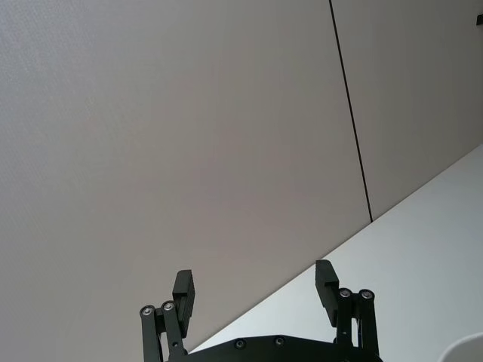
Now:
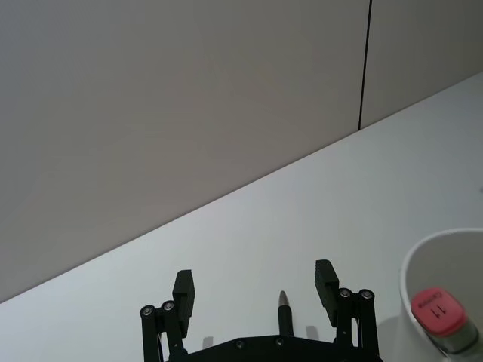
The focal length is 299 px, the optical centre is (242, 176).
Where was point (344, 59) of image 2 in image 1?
[341, 163]
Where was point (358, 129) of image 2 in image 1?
[371, 220]
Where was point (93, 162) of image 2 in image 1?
[127, 292]
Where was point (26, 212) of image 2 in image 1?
[66, 350]
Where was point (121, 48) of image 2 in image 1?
[150, 191]
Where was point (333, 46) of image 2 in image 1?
[329, 155]
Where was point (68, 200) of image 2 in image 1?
[104, 333]
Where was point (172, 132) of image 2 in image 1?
[196, 253]
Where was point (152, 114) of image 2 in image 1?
[177, 240]
